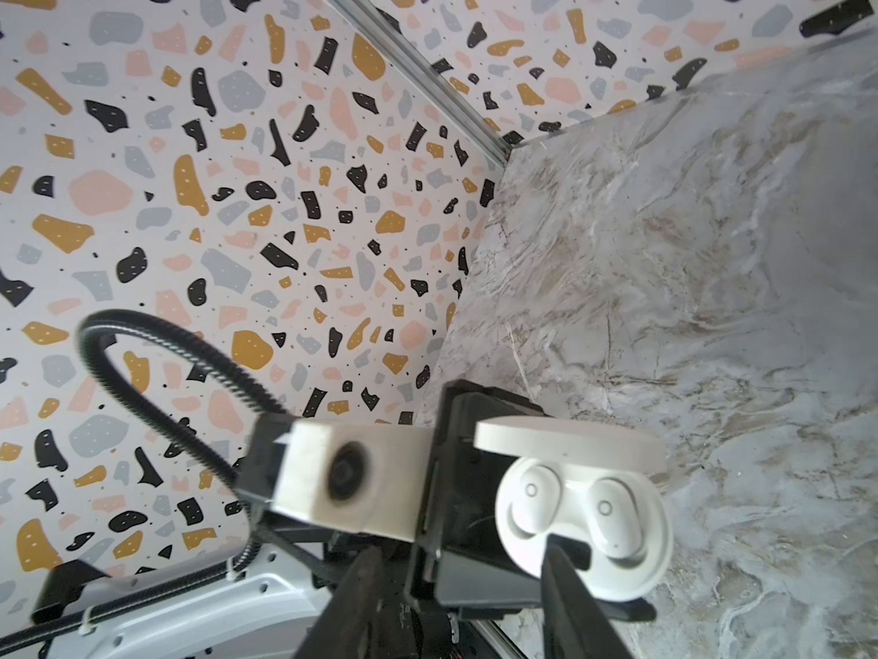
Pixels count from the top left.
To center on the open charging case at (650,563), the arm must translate right.
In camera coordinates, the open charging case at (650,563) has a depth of 4.6in.
